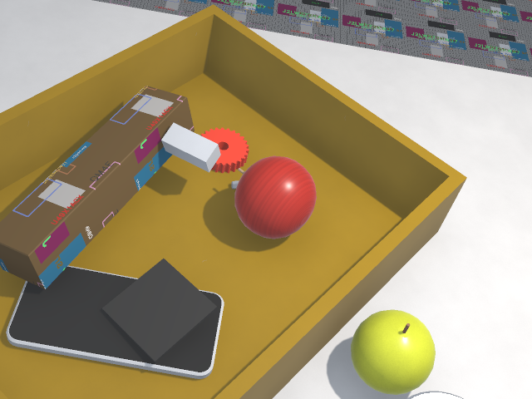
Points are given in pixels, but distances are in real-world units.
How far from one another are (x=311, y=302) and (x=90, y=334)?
179mm

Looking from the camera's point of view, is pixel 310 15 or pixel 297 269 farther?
pixel 310 15

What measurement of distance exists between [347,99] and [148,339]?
28.1cm

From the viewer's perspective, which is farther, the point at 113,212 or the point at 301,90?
the point at 301,90

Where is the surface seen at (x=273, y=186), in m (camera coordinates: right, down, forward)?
(0.006, -0.010, 0.606)

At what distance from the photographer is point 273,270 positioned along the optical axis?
634 millimetres

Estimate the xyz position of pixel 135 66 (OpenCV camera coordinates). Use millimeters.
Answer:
(-118, -121, 685)

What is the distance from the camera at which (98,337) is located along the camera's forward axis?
21.99 inches

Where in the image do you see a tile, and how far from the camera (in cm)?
(160, 309), 57.0 cm

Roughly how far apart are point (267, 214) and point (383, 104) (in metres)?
0.256

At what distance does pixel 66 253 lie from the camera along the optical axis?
57.9 centimetres

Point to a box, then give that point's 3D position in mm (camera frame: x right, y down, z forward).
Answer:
[90,187], at (-137, -9, 587)

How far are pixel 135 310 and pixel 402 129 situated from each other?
35.7 cm

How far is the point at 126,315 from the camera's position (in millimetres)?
567

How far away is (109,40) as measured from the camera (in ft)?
2.617

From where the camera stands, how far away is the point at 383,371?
543mm

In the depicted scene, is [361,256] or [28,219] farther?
[361,256]

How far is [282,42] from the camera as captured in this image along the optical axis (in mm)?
843

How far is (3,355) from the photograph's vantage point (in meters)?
0.546
